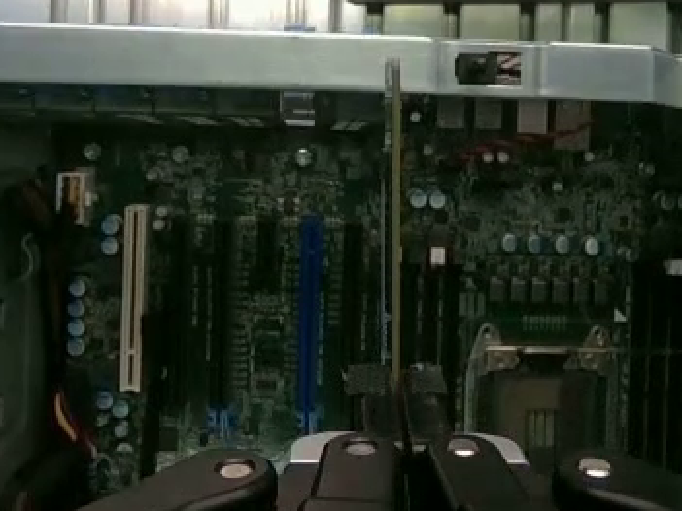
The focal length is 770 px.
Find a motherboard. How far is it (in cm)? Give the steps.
Position in the image: (234, 288)
Edges: (65, 308), (642, 271)
Apparent size = √((642 - 65)² + (308 - 271)²) = 578 px
True size ≈ 27.9 cm
Depth = focal length × true size / apparent size = 770 × 27.9 / 578 = 37.2 cm
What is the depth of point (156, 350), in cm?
35.7
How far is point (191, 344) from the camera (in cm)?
36.3
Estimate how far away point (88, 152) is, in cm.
36.2
